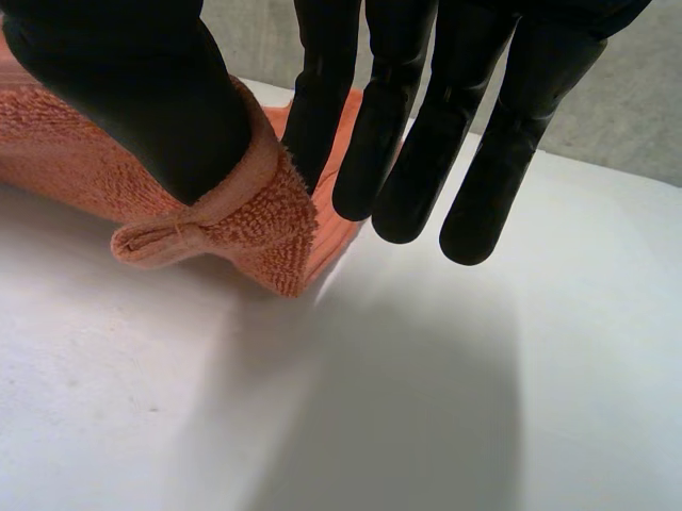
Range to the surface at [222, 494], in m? From where the picture was taken, the surface at [222, 494] is about 0.116 metres away.
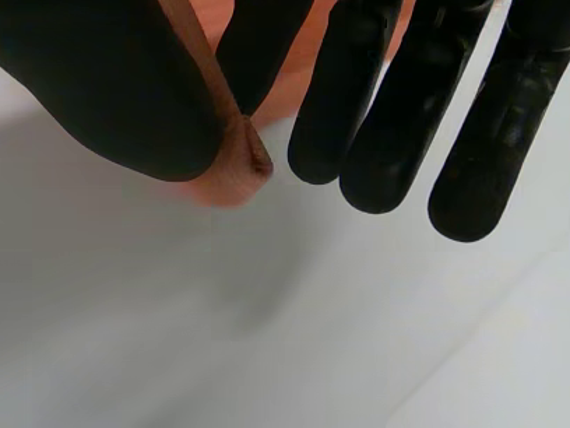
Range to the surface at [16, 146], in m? From where the picture was taken, the surface at [16, 146] is about 0.169 metres away.
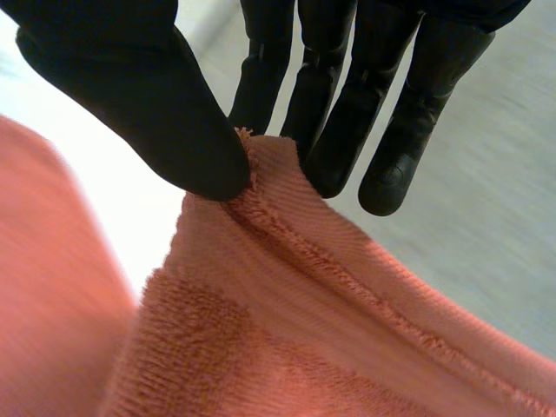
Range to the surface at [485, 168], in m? From where the picture was taken, the surface at [485, 168] is about 0.520 metres away.
